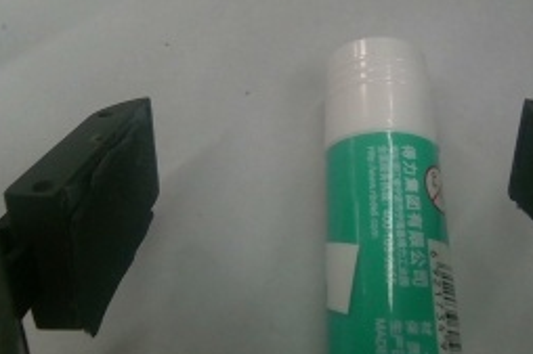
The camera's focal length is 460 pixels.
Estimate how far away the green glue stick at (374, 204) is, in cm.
9.4
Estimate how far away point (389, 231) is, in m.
0.087
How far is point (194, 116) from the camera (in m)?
0.123
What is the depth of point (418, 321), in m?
0.079
